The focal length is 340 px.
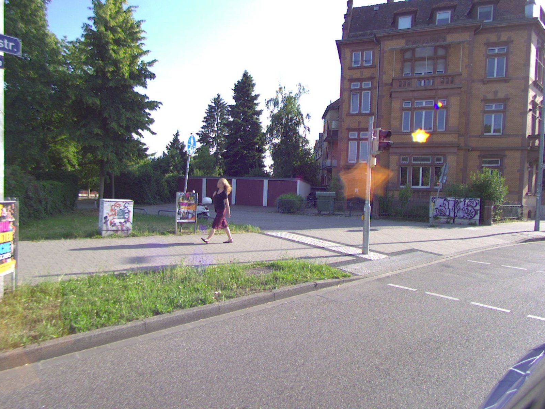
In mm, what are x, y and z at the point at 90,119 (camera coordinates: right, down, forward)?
(-9081, -4061, 16245)

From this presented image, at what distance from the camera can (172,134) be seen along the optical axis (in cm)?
6811

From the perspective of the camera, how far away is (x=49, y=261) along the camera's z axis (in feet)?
19.1

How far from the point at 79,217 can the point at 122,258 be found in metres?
9.58

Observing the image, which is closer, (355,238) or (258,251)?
(258,251)

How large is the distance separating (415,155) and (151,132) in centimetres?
1757

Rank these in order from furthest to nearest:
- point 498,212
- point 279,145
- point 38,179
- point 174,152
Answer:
point 174,152 → point 279,145 → point 498,212 → point 38,179

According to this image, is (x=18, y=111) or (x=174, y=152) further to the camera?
(x=174, y=152)

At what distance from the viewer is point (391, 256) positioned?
29.1 feet

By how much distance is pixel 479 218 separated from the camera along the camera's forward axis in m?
18.6

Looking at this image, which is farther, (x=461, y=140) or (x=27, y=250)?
(x=461, y=140)

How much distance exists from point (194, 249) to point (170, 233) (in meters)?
2.33

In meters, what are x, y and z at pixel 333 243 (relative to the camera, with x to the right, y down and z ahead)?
(1.76, 1.08, 10.03)

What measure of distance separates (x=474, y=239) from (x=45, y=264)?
13.7 meters

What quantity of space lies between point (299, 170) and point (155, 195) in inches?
1086

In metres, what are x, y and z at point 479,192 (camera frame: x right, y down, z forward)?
(11.09, -0.63, 19.04)

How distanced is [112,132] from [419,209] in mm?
17345

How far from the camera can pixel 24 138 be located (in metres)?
15.0

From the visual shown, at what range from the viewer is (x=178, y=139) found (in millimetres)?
68483

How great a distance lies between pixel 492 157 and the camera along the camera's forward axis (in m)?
24.4

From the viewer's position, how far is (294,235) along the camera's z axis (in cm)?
1105

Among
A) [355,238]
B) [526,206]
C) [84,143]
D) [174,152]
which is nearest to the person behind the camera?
[355,238]

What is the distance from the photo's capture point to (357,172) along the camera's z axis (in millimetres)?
26416
